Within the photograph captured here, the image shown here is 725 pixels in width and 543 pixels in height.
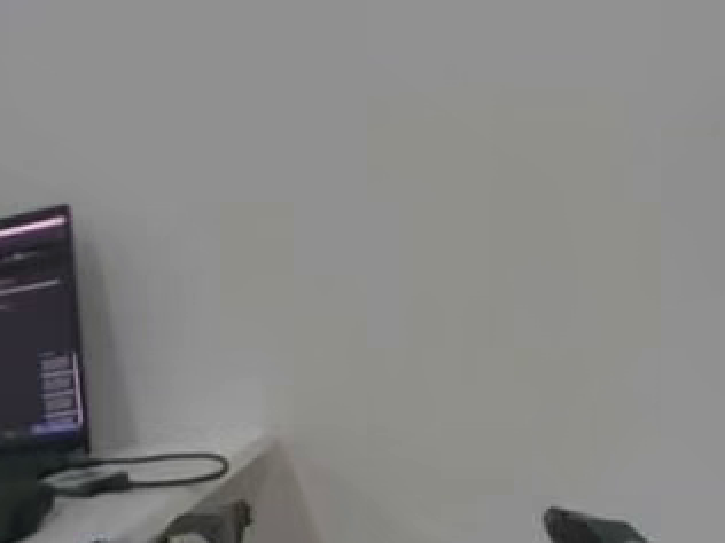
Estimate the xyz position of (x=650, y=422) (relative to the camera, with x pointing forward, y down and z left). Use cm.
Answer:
(66.9, 13.7, -26.0)

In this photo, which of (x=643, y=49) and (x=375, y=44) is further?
(x=375, y=44)

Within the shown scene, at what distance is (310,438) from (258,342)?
110 mm

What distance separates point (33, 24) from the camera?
82.5 centimetres

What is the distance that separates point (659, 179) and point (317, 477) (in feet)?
1.398

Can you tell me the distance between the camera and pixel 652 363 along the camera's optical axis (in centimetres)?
66.9

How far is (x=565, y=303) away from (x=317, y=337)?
0.239 m

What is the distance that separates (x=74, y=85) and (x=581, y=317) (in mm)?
570

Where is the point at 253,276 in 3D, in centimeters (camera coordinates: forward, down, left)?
(76.1, 0.6, 10.9)

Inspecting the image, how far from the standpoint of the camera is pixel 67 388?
76.2 cm

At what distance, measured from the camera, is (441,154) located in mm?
718

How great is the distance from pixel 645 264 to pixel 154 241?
18.99 inches

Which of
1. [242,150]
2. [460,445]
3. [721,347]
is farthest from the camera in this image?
[242,150]

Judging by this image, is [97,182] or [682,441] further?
[97,182]

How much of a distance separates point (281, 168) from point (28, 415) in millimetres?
363

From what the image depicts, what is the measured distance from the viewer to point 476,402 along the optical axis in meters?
0.706

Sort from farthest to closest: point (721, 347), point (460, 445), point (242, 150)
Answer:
point (242, 150), point (460, 445), point (721, 347)

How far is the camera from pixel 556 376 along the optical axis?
2.261ft

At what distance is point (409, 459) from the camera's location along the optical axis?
2.362 ft

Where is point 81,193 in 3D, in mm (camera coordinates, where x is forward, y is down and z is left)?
(810, -81, 297)

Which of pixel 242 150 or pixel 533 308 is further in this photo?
pixel 242 150

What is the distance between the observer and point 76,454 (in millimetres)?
741

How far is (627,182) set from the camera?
2.224 ft
